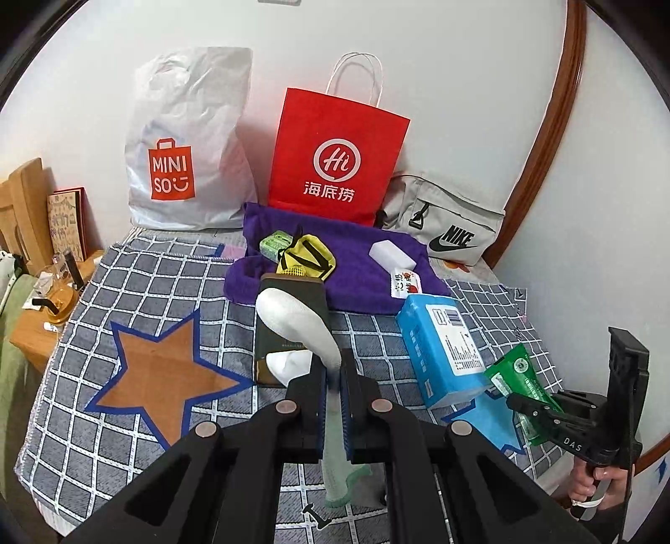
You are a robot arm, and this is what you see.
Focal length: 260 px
Operator: Between the checked cloth at (146,272) and the spot at pixel (155,207), how far is it? Give it in cm.
Robot: 12.2 cm
Operator: Can you estimate how far the spot at pixel (229,279) is from the spot at pixel (511,357)? Give it in cm.
Robot: 34.8 cm
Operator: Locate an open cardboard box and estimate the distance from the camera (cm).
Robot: I can't tell, because I don't see any open cardboard box.
Operator: Locate a small sachet and estimate the distance from the camera (cm).
Robot: (404,285), 42.9 cm
